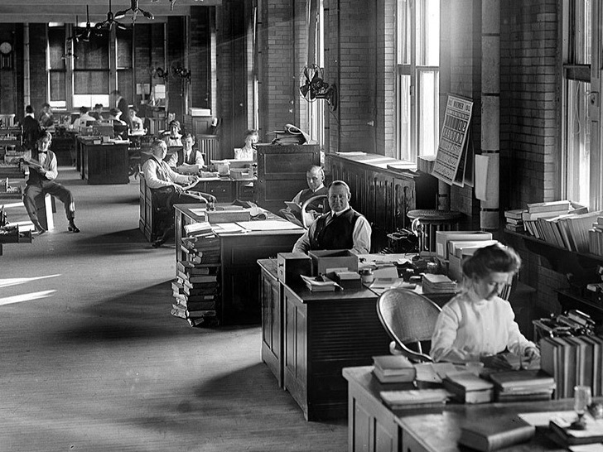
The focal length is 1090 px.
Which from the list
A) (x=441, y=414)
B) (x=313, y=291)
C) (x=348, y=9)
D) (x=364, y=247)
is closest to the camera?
(x=441, y=414)

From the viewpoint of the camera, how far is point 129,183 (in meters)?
23.3

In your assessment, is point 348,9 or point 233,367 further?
point 348,9

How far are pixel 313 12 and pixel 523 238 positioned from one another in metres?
9.26

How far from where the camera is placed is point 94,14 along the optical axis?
104 ft

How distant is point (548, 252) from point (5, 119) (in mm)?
24659

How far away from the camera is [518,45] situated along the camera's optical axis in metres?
8.78

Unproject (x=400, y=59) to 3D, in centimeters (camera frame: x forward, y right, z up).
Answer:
(1273, 116, 195)

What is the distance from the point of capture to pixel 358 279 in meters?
7.59

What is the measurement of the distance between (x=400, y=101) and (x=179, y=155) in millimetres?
10047

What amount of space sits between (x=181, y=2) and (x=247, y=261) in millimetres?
16695

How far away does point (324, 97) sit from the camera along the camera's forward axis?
14110 millimetres

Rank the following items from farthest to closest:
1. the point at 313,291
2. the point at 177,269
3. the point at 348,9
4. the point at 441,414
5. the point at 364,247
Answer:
the point at 348,9 → the point at 177,269 → the point at 364,247 → the point at 313,291 → the point at 441,414

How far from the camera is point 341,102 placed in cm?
1383

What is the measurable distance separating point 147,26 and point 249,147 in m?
18.0

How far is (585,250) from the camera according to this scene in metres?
7.24

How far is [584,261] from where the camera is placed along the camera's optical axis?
23.7 ft

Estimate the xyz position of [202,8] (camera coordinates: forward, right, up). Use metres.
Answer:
(26.86, -2.44, 5.36)

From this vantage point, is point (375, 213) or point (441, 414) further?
point (375, 213)

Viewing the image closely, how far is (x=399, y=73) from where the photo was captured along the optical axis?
12798 millimetres

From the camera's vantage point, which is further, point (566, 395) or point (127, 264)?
point (127, 264)

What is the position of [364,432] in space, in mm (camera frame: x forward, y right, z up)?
(5028, 288, -953)

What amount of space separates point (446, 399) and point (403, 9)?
8.46m
